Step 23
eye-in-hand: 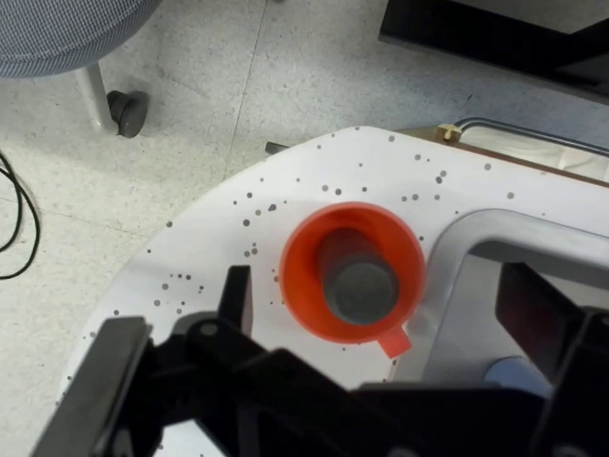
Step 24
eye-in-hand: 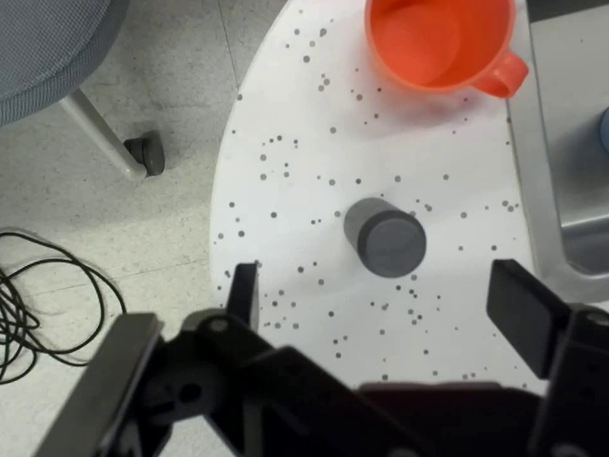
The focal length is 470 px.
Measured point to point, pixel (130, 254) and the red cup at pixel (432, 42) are 702 millimetres apart.
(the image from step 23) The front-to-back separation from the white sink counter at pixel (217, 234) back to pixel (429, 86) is 522 millimetres.
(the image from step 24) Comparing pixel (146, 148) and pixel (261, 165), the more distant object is pixel (146, 148).
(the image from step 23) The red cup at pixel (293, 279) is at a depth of 180 millimetres.
